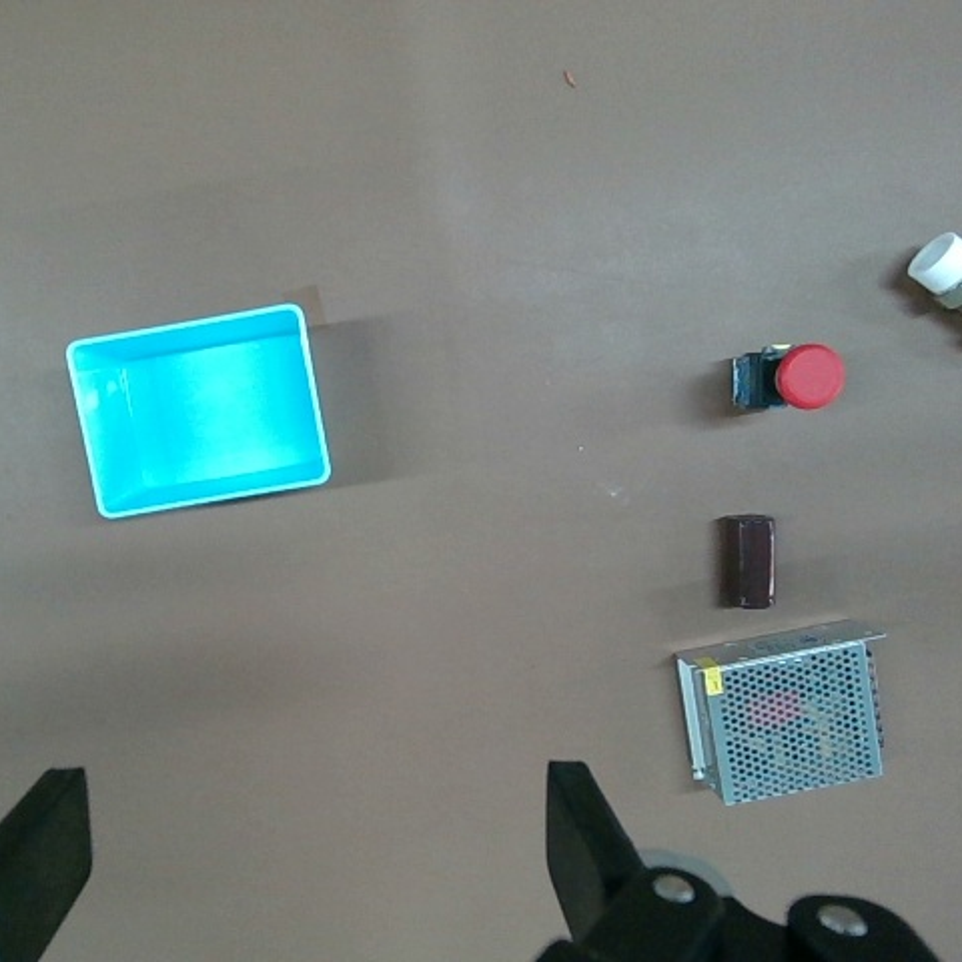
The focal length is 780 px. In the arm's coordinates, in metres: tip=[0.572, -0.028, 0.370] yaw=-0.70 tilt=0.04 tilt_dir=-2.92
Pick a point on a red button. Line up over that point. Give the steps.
Red button: at (812, 369)
Where the gripper would land: (369, 514)
Gap right in the image: about 0.266 m
Gap up in the image: about 0.093 m
Image right, in the arm's axes = (cos(yaw), sin(yaw)) = (cos(-0.70), sin(-0.70)) = (0.765, -0.644)
Image up, in the arm's axes = (-sin(yaw), cos(yaw)) = (0.644, 0.765)
Move = gap right * image right + gap up * image up = 0.266 * (0.765, -0.644) + 0.093 * (0.644, 0.765) = (0.263, -0.100) m
Target = tip + move = (0.572, -0.028) + (0.263, -0.100) = (0.835, -0.128) m
Length of the move = sqrt(0.263^2 + (-0.100)^2) = 0.281 m
Lined up before the move (within 0.02 m)? 0.281 >= 0.02, so no
